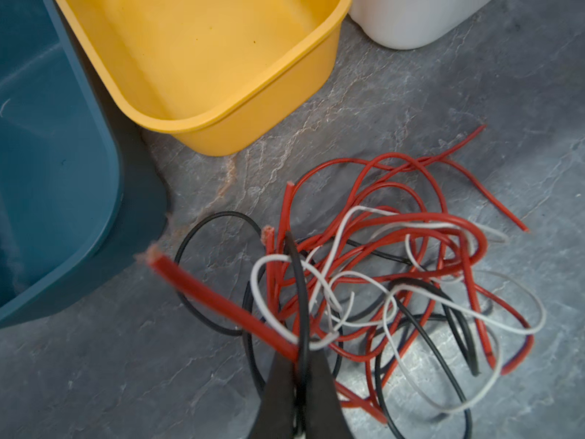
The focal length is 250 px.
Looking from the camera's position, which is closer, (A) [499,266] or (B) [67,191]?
(A) [499,266]

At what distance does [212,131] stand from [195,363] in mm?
151

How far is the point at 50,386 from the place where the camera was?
18.9 cm

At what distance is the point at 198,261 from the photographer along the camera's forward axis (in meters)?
0.190

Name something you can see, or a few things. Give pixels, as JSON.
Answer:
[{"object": "cables", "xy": [393, 273]}]

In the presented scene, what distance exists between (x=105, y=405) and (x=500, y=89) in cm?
36.4

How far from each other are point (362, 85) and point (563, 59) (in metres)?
0.147

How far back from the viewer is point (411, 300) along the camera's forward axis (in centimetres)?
16.6

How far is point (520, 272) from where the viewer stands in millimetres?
161

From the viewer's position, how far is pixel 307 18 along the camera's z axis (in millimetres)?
204

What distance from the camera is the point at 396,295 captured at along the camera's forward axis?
0.159 m

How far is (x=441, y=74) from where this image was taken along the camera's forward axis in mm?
190

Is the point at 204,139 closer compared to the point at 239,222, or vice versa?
the point at 204,139

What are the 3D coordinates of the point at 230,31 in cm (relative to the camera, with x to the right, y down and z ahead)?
(-5.5, -15.6, 21.6)

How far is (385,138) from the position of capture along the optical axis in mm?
187

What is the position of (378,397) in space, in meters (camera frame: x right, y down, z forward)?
(0.053, 0.102, 0.152)

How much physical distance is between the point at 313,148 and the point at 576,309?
19.7cm

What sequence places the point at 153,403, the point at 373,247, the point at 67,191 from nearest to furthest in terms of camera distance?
1. the point at 373,247
2. the point at 153,403
3. the point at 67,191
